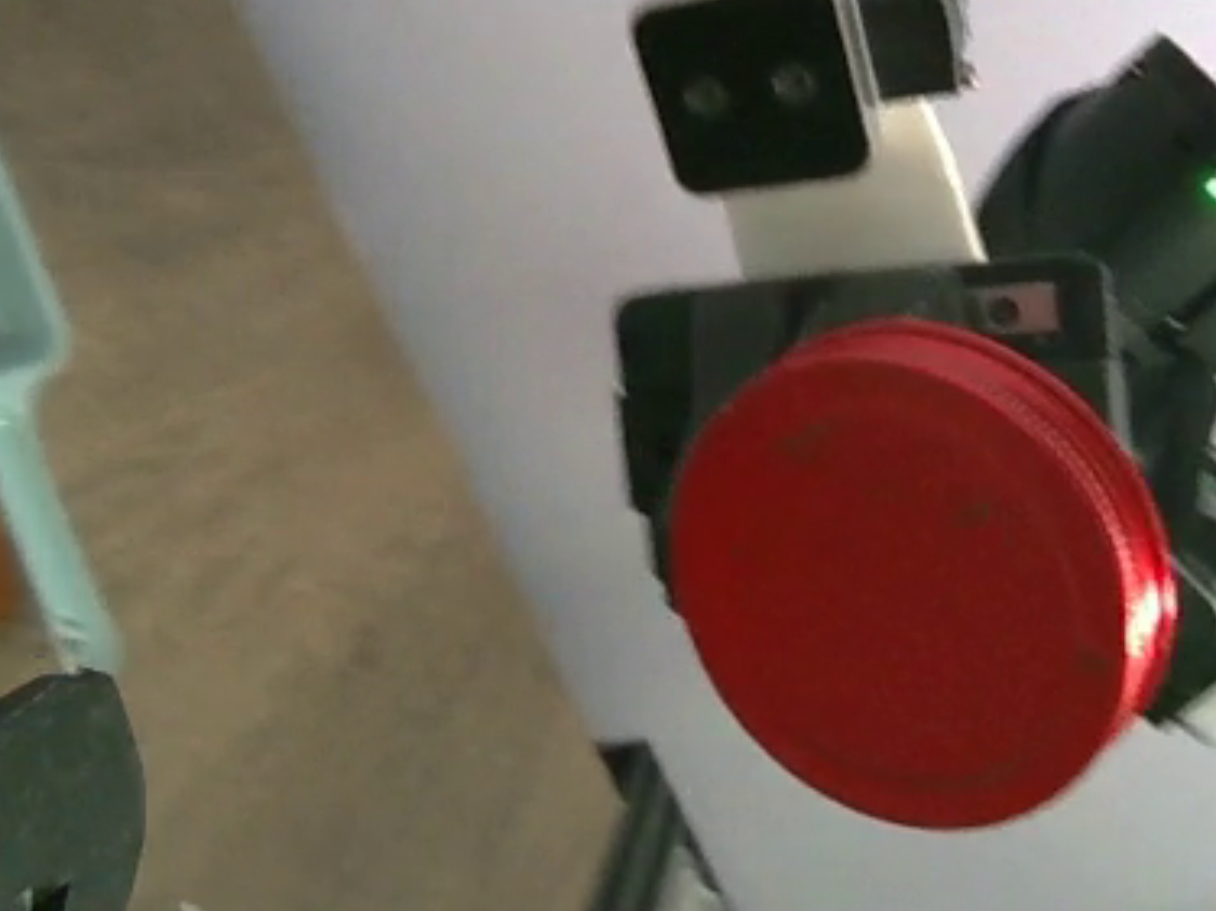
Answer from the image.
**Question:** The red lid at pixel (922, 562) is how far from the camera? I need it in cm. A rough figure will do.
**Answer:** 15

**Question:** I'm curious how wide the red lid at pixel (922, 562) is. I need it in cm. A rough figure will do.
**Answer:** 6

